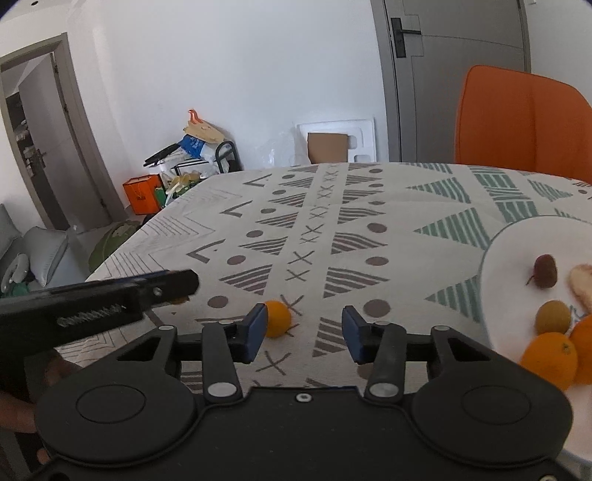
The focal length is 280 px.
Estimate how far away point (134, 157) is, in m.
2.04
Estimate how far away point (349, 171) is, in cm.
37.8
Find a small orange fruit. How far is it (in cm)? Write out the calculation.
Pixel: (278, 318)
Edges: (278, 300), (279, 337)
Span in pixels = √((279 - 278)² + (337 - 300)²) = 37 px
Real span ≈ 2.5 cm
Distance from the camera = focal length × real span / span in pixels = 280 × 2.5 / 37 = 18.9 cm
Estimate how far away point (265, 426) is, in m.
0.05
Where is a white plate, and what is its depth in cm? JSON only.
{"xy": [510, 252], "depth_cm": 15.9}
